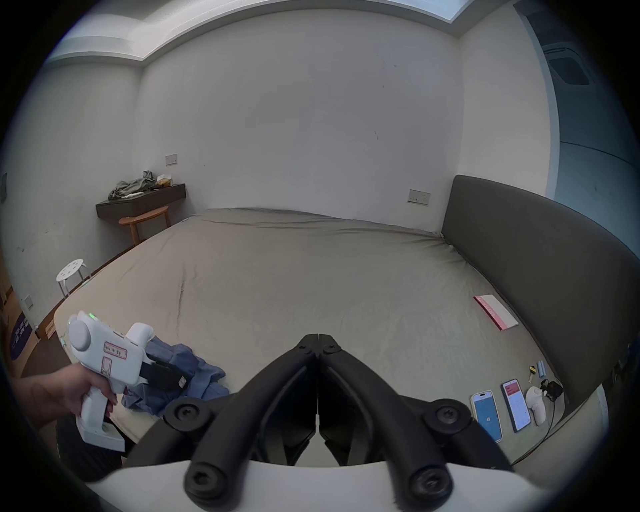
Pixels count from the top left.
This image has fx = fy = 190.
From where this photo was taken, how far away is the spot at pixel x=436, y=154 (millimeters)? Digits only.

1092

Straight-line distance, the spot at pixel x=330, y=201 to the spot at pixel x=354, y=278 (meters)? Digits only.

0.814

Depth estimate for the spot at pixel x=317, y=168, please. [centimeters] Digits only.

126.4

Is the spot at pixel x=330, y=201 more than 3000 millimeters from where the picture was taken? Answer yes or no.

no

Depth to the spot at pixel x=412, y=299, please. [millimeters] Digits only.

616

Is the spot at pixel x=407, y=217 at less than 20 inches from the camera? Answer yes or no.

no

